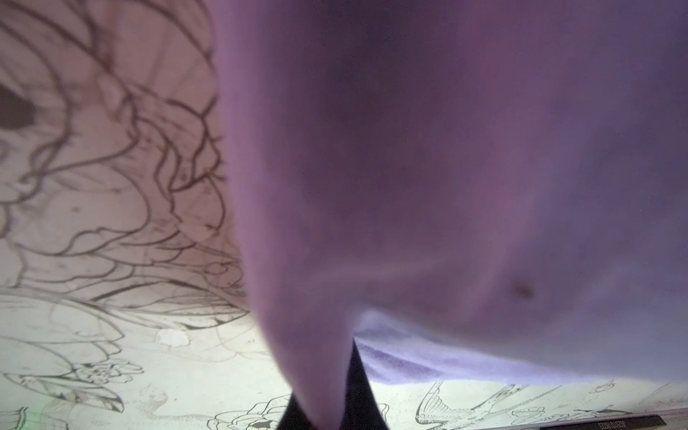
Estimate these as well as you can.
Going straight from the surface at (540, 411) to the surface at (147, 340) covers 33 centimeters.
Measured from the camera, the surface at (197, 238) is 6 centimeters away.
The estimated depth of the surface at (72, 95) from the camera is 4 centimeters.
